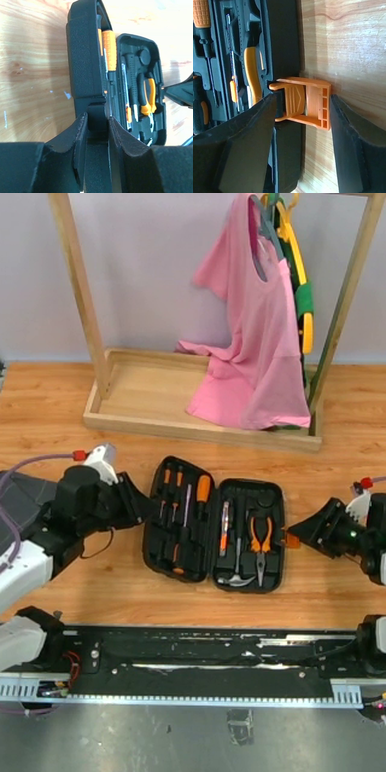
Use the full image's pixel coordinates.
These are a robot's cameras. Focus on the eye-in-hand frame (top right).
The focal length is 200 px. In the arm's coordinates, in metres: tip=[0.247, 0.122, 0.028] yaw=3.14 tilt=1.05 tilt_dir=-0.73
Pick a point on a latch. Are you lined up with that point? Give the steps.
Latch: at (308, 104)
Where the gripper would land if lowered straight down: (313, 96)
Offset right in the image ≈ -0.005 m
Offset up in the image ≈ -0.008 m
Image right, in the arm's axes = (cos(yaw), sin(yaw)) = (cos(3.14), sin(3.14)) = (-1.000, 0.002)
Image up, in the arm's axes = (-sin(yaw), cos(yaw)) = (-0.002, -1.000)
Move = offset right * image right + offset up * image up = -0.005 * (-1.000, 0.002) + (-0.008) * (-0.002, -1.000) = (0.005, 0.008) m
Target = tip + move = (0.247, 0.122) + (0.005, 0.008) = (0.252, 0.130) m
Distance to move = sqrt(0.005^2 + 0.008^2) = 0.009 m
Lined up (within 0.02 m)? 0.009 < 0.02, so yes
